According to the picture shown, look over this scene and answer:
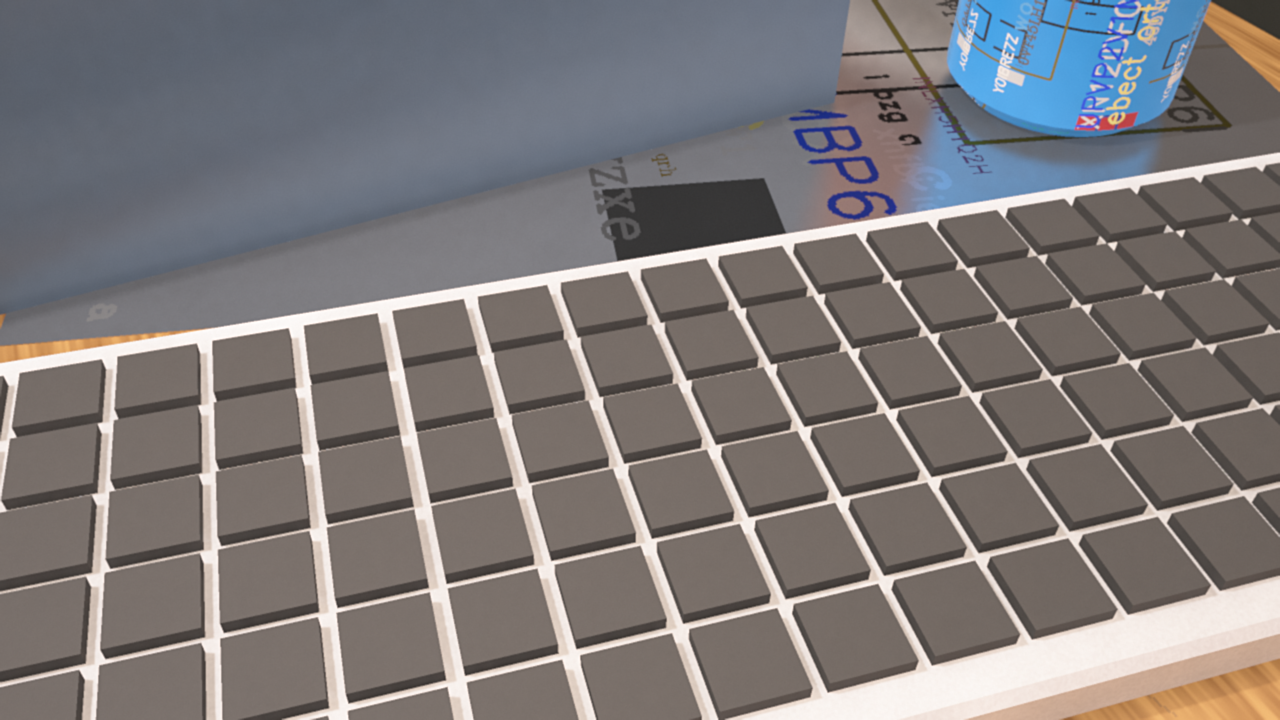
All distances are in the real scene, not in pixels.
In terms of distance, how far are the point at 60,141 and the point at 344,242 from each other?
0.070m

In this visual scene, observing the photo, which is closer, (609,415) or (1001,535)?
(1001,535)

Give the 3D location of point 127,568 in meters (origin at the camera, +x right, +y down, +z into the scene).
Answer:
(-0.090, 0.037, 0.200)

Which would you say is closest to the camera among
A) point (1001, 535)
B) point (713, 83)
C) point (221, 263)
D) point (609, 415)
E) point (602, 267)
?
point (1001, 535)

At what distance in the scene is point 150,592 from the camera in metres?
0.197

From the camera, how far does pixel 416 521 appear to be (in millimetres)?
209

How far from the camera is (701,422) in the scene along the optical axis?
233 mm

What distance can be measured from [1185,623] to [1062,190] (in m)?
0.132

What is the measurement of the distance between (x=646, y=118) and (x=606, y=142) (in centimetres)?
1.3

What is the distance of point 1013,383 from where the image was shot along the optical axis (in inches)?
9.53

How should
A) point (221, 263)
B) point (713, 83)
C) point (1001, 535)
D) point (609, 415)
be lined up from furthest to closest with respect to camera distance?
point (713, 83)
point (221, 263)
point (609, 415)
point (1001, 535)

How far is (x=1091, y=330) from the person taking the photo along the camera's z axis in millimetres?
251

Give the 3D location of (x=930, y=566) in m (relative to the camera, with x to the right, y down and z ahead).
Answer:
(0.053, 0.038, 0.207)

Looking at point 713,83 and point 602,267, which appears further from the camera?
point 713,83

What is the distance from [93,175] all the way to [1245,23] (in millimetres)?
368

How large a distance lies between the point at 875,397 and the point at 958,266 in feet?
0.179

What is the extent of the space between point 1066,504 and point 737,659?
0.238 feet

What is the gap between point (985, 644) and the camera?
0.632 ft

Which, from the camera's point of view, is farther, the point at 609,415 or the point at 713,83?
the point at 713,83

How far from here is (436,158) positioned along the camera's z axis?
300mm

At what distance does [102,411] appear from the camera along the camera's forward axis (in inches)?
9.08

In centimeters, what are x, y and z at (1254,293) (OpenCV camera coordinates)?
(14.1, -1.5, 26.1)

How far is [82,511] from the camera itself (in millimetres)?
209
